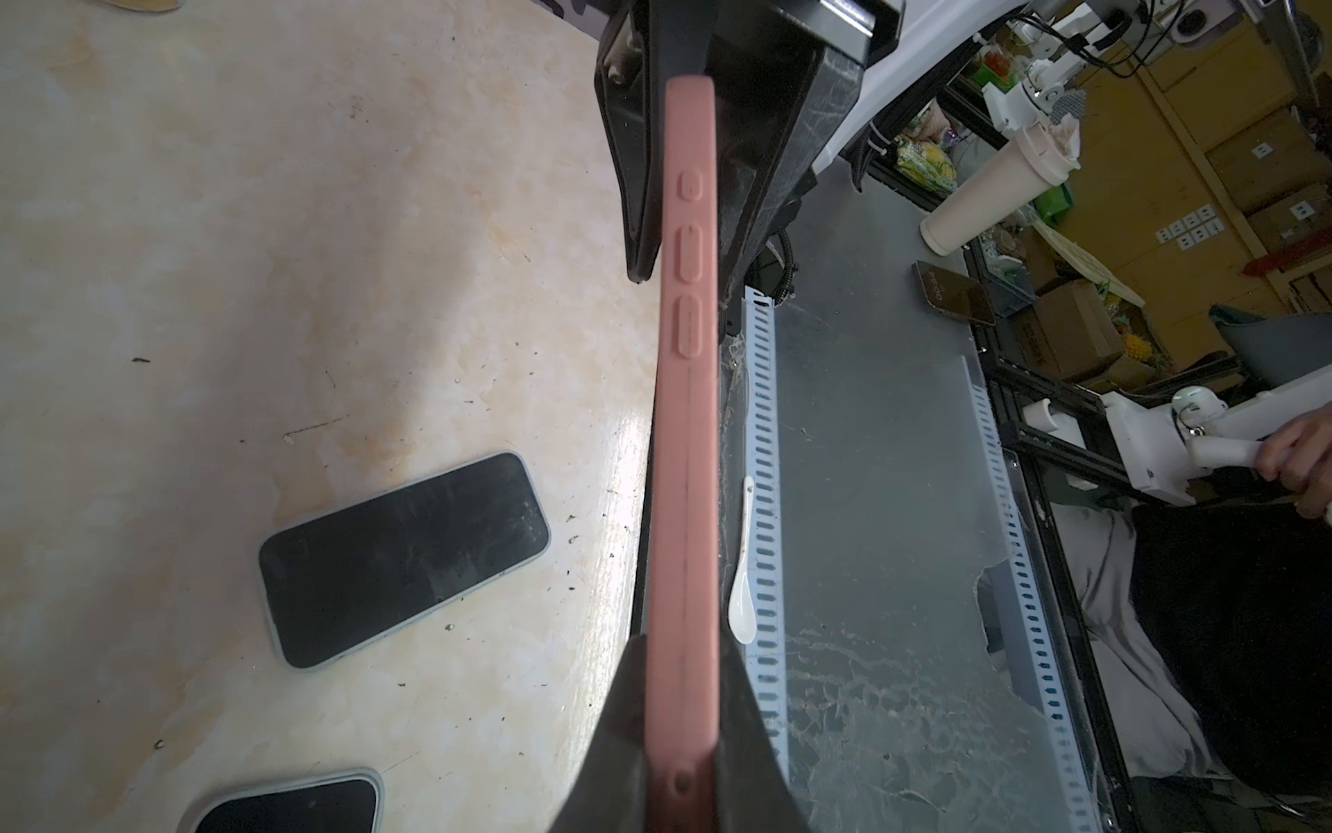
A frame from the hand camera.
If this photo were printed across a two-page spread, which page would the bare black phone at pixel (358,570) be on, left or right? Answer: left
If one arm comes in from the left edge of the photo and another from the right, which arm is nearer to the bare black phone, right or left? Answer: left
